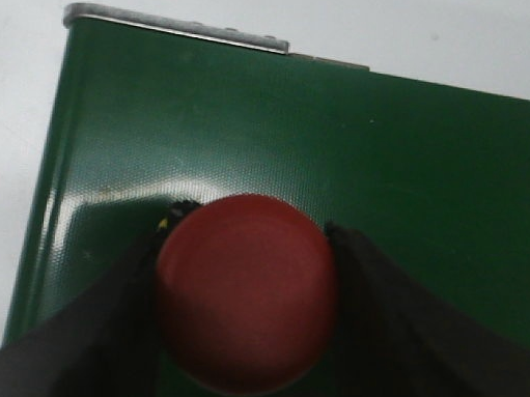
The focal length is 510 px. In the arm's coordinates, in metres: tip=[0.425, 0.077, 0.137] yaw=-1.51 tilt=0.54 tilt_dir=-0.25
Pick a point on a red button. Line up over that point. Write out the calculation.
Red button: at (247, 272)
Spot straight below the gripper: (243, 295)
Offset right in the picture ≈ -0.003 m
Offset up in the picture ≈ 0.007 m
Picture right, in the arm's axes = (cos(yaw), sin(yaw)) = (cos(-1.51), sin(-1.51)) = (0.061, -0.998)
Picture up, in the arm's axes = (-sin(yaw), cos(yaw)) = (0.998, 0.061)
Move = offset right × picture right + offset up × picture up = -0.003 × (0.061, -0.998) + 0.007 × (0.998, 0.061) = (0.007, 0.003) m
Goal = tip + move = (0.425, 0.077) + (0.007, 0.003) = (0.432, 0.080) m
Distance to move = √(0.007² + 0.003²) = 0.008 m
Already lined up (within 0.02 m)? 0.008 < 0.02, so yes
